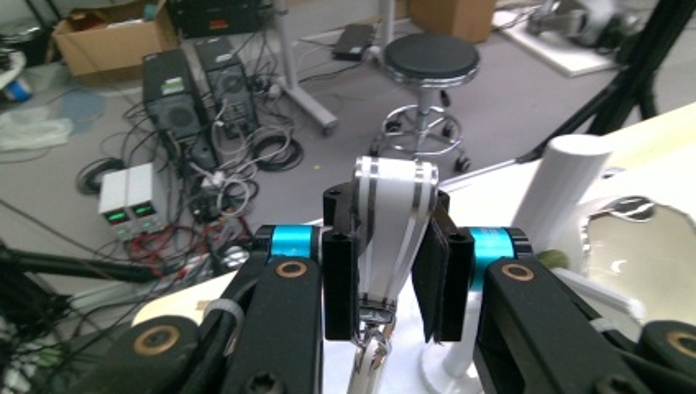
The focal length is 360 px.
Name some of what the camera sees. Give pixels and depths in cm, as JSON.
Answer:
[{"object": "white post", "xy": [576, 174], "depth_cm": 13.1}, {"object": "bowl", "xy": [641, 247], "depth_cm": 33.0}]

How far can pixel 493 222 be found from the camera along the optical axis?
45.2 centimetres

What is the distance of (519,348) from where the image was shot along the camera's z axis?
57 mm

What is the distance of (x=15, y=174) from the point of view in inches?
59.57

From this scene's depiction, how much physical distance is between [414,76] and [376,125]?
550 millimetres

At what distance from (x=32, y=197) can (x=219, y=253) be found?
2.979 ft

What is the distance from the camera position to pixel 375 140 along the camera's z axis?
1.47 m

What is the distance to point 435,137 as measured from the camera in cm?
150.2

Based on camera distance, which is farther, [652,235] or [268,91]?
[268,91]

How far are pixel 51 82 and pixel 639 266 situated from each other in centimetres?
272.8

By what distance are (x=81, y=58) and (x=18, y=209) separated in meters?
0.95

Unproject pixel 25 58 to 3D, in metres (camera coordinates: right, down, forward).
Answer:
(-1.851, -0.796, 2.030)

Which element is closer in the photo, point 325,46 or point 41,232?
point 41,232

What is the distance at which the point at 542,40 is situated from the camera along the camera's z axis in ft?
7.07

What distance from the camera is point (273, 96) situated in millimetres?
1827

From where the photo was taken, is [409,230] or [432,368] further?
[432,368]

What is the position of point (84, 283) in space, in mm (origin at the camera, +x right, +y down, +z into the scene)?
(-832, 271, 1113)

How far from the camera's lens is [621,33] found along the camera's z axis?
76.43 inches
